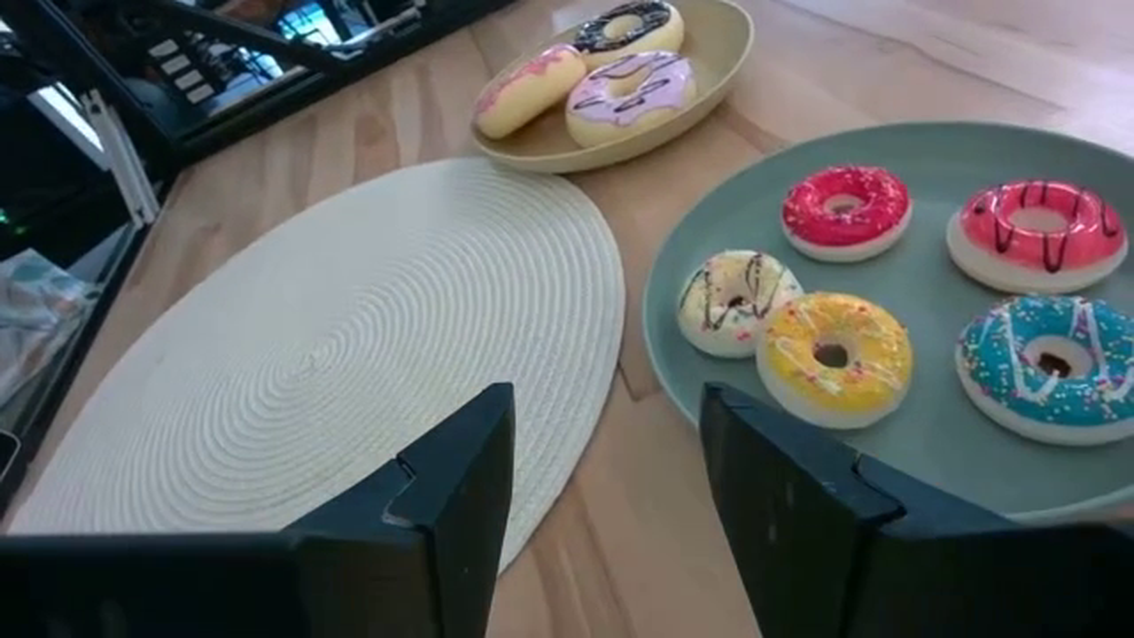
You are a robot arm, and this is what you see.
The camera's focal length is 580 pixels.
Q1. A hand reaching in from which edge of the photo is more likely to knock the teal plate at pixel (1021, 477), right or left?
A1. Right.

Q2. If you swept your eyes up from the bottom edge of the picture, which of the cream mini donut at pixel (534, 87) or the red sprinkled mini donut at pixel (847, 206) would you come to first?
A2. The red sprinkled mini donut.

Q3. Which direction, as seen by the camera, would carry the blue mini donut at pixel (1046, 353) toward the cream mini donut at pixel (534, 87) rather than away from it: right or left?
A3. Left.

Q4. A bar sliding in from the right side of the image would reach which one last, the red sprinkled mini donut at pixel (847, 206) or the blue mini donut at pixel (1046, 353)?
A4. The red sprinkled mini donut.

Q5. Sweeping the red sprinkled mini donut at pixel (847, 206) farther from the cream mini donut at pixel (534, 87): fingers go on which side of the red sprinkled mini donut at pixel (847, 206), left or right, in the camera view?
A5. Left.

